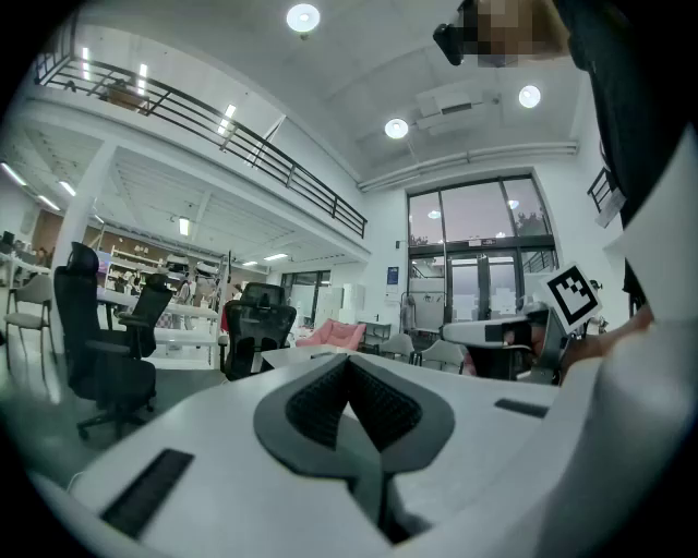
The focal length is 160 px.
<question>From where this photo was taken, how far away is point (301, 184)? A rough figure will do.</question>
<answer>10 ft</answer>
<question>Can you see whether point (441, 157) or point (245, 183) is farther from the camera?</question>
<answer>point (441, 157)</answer>
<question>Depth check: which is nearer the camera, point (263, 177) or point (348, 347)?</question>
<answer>point (348, 347)</answer>
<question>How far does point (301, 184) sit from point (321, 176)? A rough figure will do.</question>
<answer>3 ft</answer>
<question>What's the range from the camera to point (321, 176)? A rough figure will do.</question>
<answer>12 ft</answer>
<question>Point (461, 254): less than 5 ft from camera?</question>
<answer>no</answer>
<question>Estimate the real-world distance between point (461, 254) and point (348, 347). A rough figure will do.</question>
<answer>11 ft</answer>
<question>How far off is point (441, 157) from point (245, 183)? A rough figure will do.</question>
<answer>15 ft</answer>
